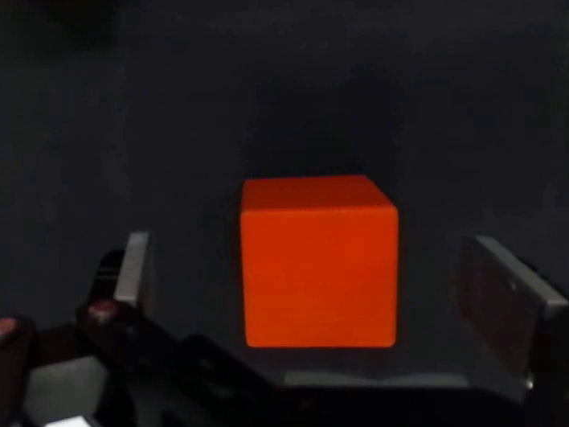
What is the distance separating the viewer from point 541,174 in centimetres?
23.5

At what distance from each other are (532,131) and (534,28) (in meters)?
0.039

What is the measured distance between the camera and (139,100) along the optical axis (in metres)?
0.218

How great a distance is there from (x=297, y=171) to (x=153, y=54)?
0.076 metres

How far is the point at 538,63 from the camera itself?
0.729 ft

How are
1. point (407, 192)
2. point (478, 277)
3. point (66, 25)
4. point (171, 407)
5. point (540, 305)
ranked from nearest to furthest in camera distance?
point (171, 407), point (540, 305), point (478, 277), point (66, 25), point (407, 192)

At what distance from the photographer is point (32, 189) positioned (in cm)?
22.7

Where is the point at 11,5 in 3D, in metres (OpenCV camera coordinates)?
(-0.110, -0.084, 0.205)

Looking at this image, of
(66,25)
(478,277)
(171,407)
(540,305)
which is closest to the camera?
(171,407)

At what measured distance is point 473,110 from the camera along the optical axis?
22.6cm

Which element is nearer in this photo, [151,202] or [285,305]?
[285,305]

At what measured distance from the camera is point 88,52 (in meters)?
0.211

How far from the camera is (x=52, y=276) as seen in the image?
239 mm

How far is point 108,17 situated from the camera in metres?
0.208

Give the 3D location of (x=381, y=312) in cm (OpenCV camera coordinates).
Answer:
(3.1, 3.2, 19.0)

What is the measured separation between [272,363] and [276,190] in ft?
0.293

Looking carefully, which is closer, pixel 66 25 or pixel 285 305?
pixel 285 305

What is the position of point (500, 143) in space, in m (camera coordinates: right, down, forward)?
(0.083, -0.028, 0.230)

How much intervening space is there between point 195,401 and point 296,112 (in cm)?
15.4

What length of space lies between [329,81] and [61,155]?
116 mm

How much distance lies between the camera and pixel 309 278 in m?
0.186

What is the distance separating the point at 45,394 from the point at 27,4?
0.168 m
